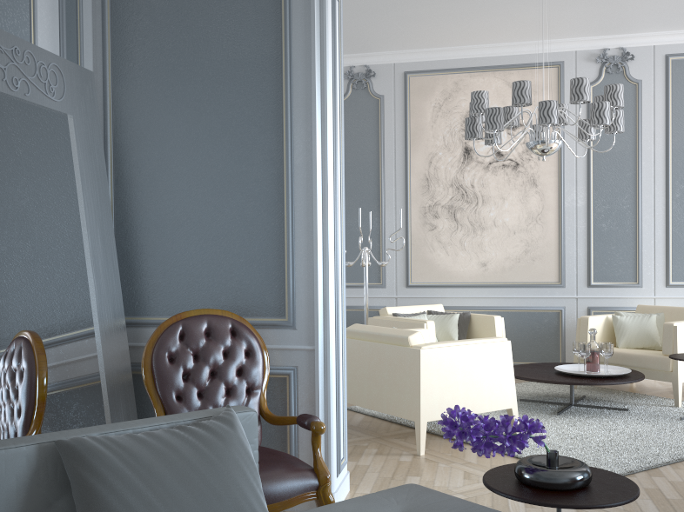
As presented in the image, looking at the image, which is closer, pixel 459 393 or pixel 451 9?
pixel 459 393

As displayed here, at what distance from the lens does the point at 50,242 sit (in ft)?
8.73

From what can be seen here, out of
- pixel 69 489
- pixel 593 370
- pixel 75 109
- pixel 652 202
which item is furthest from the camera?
pixel 652 202

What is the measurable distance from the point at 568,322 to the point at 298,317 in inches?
154

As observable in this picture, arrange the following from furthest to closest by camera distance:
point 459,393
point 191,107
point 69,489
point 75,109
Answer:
point 459,393 → point 191,107 → point 75,109 → point 69,489

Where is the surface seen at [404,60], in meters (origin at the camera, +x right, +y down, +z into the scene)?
(0.53, -1.66, 6.63)

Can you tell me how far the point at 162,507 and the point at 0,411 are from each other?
107 cm

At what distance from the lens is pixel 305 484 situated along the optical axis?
8.44ft

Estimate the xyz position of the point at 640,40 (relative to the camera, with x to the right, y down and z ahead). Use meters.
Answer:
(2.36, -1.71, 6.29)

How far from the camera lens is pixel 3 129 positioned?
248cm

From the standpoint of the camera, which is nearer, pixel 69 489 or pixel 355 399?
pixel 69 489

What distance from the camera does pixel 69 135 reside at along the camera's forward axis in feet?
9.47

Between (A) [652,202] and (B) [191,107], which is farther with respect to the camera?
(A) [652,202]

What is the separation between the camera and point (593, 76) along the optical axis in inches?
251

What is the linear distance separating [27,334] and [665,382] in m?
5.17

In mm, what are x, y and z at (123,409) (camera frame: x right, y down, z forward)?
(-862, 607, 2988)

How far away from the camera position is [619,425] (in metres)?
4.59

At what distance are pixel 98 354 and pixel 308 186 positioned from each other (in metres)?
1.04

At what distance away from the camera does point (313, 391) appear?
3064mm

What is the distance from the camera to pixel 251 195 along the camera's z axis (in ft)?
10.2

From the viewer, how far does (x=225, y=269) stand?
313 centimetres

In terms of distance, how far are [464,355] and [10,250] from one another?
8.20 ft

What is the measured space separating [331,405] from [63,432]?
163cm
